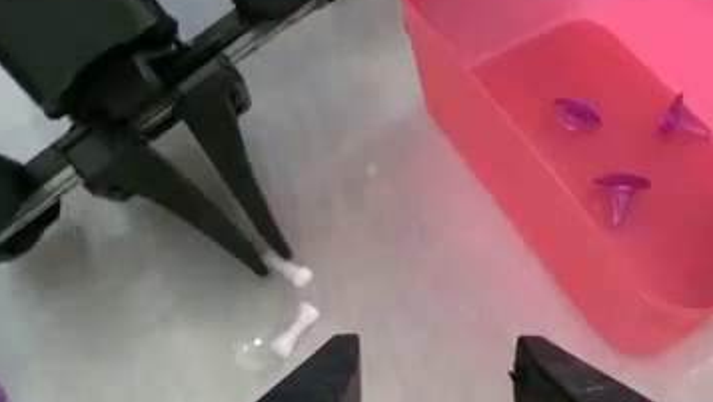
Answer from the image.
I want to know how far the small purple trinket at [624, 185] is from the camera.
0.289 m

Sideways, where's the white bone at [308, 315] compared to the fingertips?
0.046 m to the left

Left or right of the gripper: the small purple trinket at [624, 185]?
right

Distance between end-effector fingertips and the pink bin at [588, 7]?
0.283 m

how far forward must the claw go to be level with the white bone at [308, 315]
0.151 m

